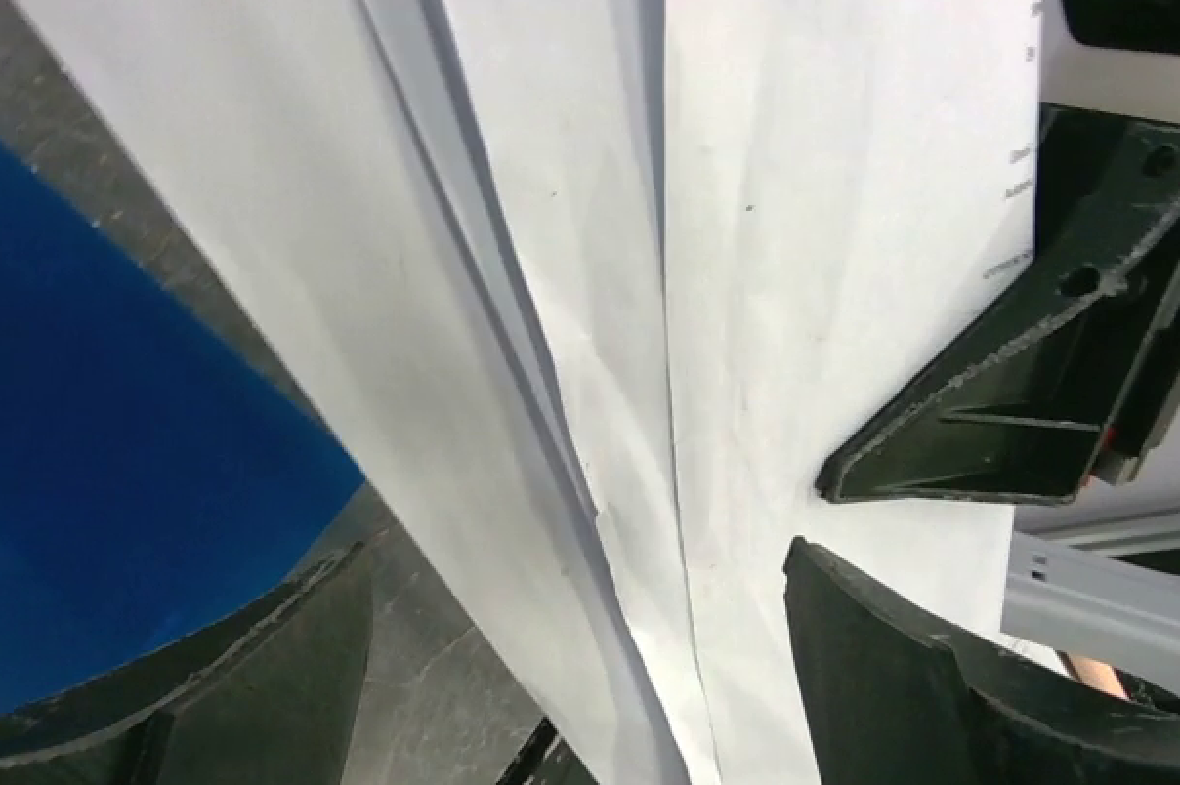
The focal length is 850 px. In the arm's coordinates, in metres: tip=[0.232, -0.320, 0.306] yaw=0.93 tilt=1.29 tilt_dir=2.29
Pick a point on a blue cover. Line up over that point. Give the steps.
Blue cover: pixel (43, 485)
Going straight down, the gripper lands at: (187, 671)
Error right in the image ≈ -0.068 m
Error up in the image ≈ 0.073 m
Image right, in the arm's axes = (cos(yaw), sin(yaw)) = (cos(0.93), sin(0.93)) = (0.598, 0.802)
Image up, in the arm's axes = (-sin(yaw), cos(yaw)) = (-0.802, 0.598)
Move = error right × image right + error up × image up = -0.068 × (0.598, 0.802) + 0.073 × (-0.802, 0.598) = (-0.099, -0.011) m
Goal = tip + move = (0.232, -0.320) + (-0.099, -0.011) = (0.133, -0.331) m
Length of the move = √((-0.099)² + (-0.011)²) = 0.100 m
Lined up already (within 0.02 m)? 0.100 ≥ 0.02, so no
